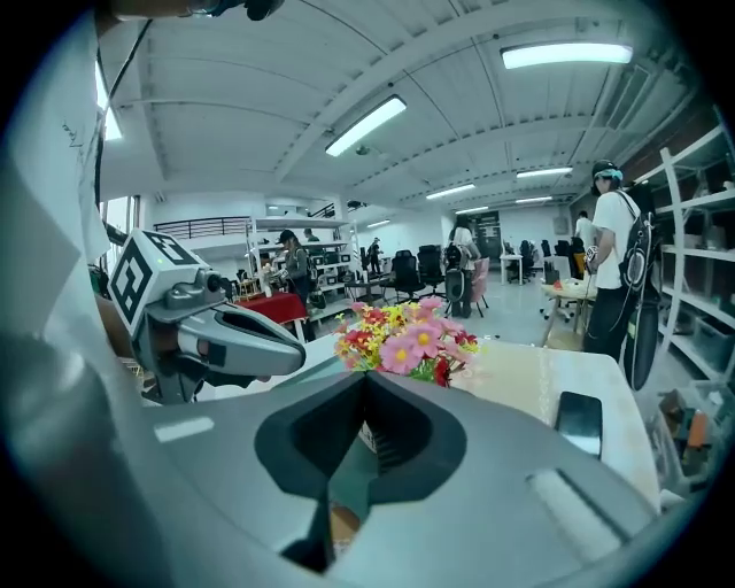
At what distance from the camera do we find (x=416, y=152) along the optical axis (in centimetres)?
263.4

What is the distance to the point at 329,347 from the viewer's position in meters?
0.510

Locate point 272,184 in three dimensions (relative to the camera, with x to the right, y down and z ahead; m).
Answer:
(-1.855, -2.014, 2.795)

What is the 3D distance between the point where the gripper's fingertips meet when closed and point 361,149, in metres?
2.642

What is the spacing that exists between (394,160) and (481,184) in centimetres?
260.4

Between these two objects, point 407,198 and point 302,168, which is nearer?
point 302,168

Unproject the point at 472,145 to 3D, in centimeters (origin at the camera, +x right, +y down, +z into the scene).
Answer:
(175.7, -243.9, 217.9)

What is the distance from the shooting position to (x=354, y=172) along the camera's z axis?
326.9 cm

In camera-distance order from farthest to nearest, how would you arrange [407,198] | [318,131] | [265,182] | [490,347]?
[407,198] > [265,182] > [318,131] > [490,347]

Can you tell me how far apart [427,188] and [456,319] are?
3.946m

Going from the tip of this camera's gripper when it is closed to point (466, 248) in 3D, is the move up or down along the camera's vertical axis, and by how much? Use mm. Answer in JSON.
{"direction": "up", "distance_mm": 619}

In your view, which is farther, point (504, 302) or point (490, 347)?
point (504, 302)

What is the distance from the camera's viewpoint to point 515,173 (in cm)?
299.5

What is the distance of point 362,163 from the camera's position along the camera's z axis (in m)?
2.927

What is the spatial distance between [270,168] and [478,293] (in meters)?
4.126

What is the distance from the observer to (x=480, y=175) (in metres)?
3.440

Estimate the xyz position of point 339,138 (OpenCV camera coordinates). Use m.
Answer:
(-0.354, -1.791, 1.668)

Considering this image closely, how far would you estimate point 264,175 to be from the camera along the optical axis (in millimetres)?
2671

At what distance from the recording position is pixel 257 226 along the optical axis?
7.844 ft

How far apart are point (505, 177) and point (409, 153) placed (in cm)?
272.2

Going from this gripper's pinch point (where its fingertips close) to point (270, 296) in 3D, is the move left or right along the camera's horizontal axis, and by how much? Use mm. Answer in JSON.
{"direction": "left", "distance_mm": 1144}

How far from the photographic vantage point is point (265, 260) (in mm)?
2363

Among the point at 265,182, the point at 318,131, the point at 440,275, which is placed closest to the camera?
the point at 318,131

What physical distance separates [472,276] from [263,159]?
12.621 ft

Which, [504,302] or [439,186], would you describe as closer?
[504,302]

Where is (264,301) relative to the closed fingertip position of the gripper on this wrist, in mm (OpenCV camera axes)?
(-1059, 77, 1508)

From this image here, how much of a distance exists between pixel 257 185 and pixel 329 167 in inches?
56.31
